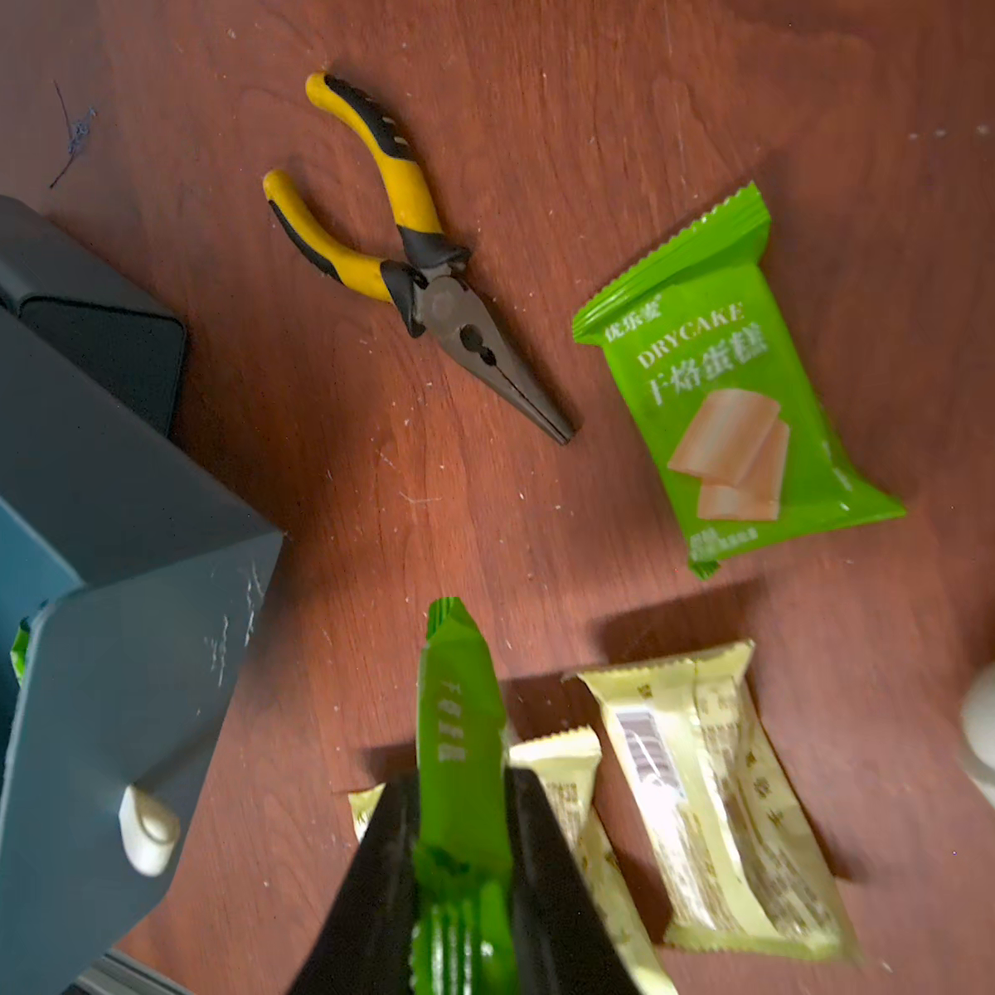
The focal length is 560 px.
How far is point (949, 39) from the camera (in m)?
0.117
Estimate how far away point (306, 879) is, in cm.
27.8
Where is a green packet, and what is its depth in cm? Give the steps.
Position in the image: (683, 322)
Endpoints: (659, 248), (791, 537)
Size in the image = √((791 − 659)² + (537 − 248)²) = 318 px
Real size ≈ 7.6 cm
Distance from the camera = focal length × real size / size in the image = 560 × 7.6 / 318 = 13.4 cm
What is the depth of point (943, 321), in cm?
12.3
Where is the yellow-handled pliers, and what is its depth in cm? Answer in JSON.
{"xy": [434, 298], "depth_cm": 18.4}
